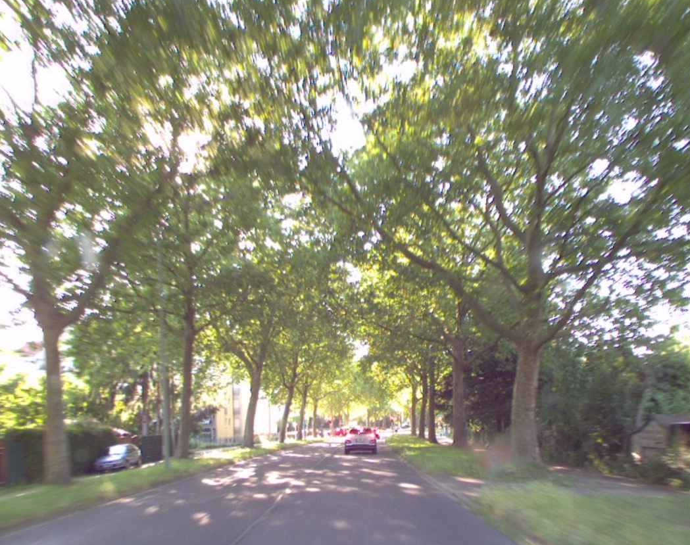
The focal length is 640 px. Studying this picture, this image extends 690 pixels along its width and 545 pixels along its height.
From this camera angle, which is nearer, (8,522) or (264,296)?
(8,522)

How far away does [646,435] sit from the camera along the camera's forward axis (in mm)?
24061

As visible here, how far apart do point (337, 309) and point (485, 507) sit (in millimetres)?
33093

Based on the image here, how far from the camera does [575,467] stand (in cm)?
2983

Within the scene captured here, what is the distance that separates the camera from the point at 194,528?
31.5 feet

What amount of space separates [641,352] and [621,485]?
795cm

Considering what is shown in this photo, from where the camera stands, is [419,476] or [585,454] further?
[585,454]

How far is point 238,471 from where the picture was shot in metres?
24.0

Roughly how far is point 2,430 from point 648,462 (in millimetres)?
25841

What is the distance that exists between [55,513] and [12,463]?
56.0ft

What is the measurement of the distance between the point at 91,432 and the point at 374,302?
16.4m

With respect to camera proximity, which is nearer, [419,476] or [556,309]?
[419,476]

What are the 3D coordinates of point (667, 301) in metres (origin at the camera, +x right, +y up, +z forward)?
(12.58, -1.22, 25.43)

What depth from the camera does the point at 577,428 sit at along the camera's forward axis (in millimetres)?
31172

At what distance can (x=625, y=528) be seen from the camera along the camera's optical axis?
6.87m

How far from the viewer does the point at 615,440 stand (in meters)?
26.5

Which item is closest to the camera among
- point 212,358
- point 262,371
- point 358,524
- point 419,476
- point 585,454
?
point 358,524

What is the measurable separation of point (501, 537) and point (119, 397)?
1719 inches

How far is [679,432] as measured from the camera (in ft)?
71.1

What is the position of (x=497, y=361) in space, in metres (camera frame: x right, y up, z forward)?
(10.94, -6.46, 45.84)

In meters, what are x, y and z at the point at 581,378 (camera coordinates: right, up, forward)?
(12.59, -5.63, 33.88)

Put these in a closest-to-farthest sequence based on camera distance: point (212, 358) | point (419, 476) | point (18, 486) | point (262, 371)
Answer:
point (419, 476)
point (18, 486)
point (212, 358)
point (262, 371)

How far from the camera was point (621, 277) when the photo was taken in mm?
27438
